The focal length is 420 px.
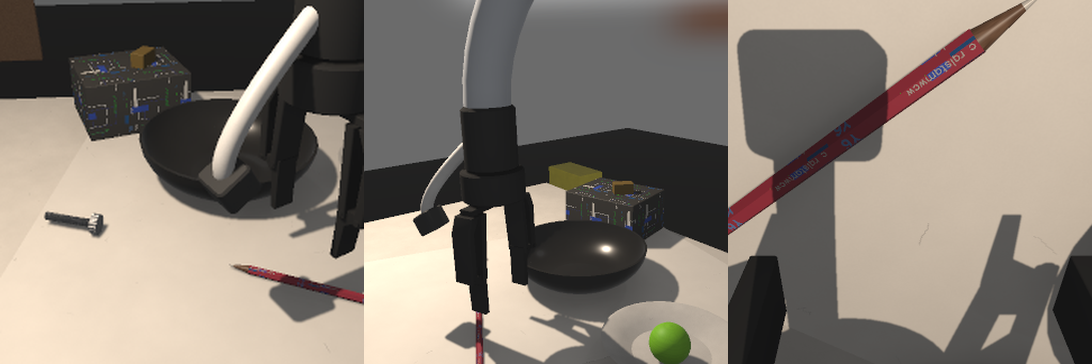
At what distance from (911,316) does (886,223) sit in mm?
52

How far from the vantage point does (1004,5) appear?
0.334ft

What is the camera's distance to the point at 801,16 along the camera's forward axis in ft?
0.331

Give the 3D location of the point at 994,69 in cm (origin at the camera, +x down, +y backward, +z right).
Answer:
(-3.0, -11.2, 2.3)

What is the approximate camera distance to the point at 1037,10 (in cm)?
10.3

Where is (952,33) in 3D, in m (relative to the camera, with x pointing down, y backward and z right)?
(-0.038, -0.105, 0.011)

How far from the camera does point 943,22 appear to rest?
104mm

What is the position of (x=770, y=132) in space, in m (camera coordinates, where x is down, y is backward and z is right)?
(-0.015, -0.121, -0.041)

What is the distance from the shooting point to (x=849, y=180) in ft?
0.437

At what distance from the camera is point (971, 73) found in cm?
11.3

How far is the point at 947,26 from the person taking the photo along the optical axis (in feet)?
0.342

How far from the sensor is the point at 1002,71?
113 mm

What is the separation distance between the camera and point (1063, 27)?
106 mm
